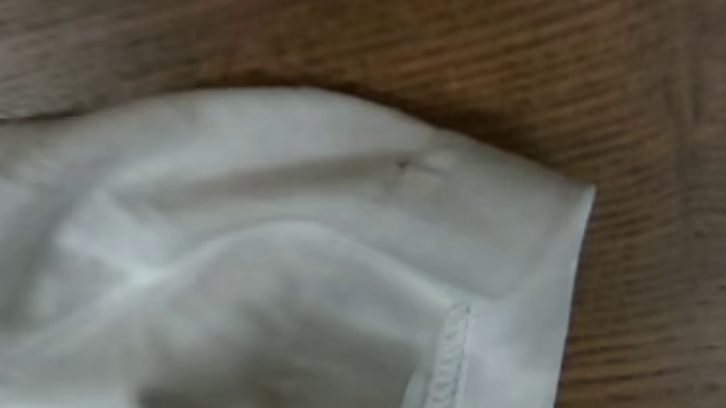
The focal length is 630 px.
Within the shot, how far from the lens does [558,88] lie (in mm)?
100

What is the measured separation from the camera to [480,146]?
0.102 meters

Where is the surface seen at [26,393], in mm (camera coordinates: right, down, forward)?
(-65, 37, 116)

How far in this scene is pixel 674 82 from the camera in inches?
3.88

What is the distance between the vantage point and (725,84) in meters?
0.098

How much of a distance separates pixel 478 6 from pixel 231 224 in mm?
52

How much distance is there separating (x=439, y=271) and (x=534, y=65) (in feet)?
0.116

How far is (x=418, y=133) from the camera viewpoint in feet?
0.334

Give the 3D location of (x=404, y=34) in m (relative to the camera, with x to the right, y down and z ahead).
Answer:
(0.006, -0.026, 0.099)

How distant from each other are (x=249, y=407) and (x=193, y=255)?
30mm

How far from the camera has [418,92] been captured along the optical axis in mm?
101

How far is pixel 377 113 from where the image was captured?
102mm

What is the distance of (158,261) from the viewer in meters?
0.108

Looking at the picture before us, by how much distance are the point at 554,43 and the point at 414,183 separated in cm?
3.0

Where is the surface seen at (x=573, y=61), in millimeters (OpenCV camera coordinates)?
(32, -22, 98)

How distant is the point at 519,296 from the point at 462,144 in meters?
0.026

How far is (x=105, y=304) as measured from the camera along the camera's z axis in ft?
0.364

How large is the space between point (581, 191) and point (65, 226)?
0.087 metres
